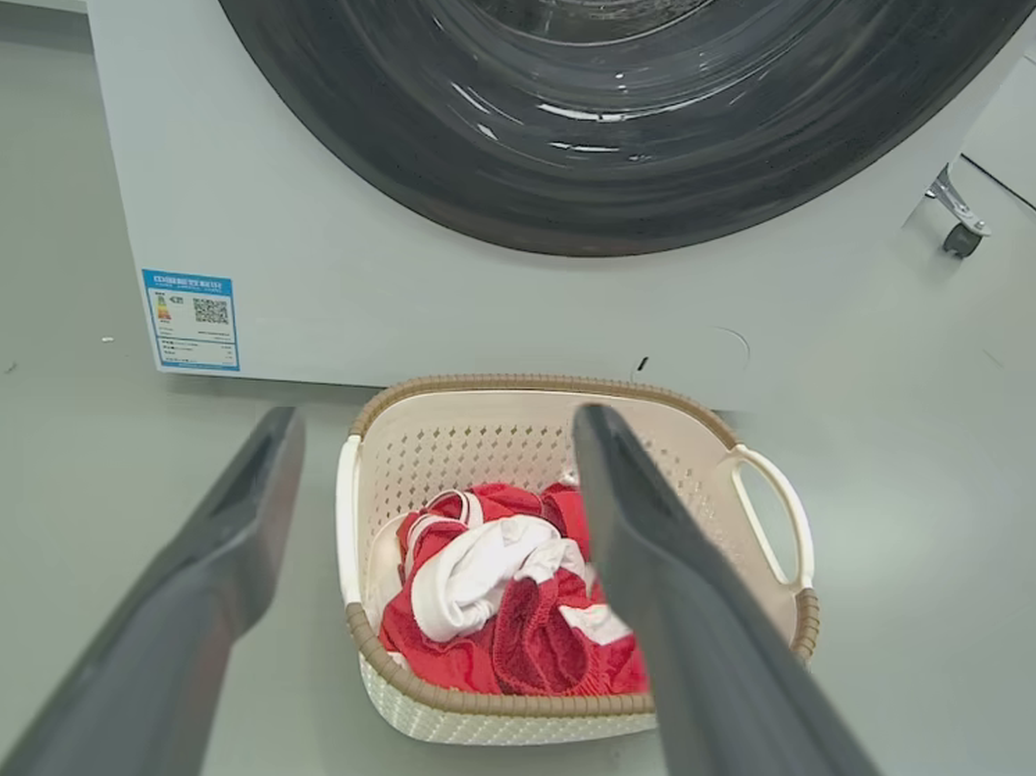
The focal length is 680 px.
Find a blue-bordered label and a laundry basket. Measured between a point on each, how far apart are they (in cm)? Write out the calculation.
Blue-bordered label: pixel (189, 299), depth ≈ 55.8 cm
Laundry basket: pixel (454, 431), depth ≈ 52.2 cm
Gap across the image ≈ 24.4 cm
Depth gap = 55.8 - 52.2 = 3.6 cm
Total distance = √(gap across the image² + depth gap²) = √(24.4² + 3.6²) = 24.7 cm
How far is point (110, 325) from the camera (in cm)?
68.6
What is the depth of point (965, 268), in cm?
114.4
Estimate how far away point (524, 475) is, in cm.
57.1
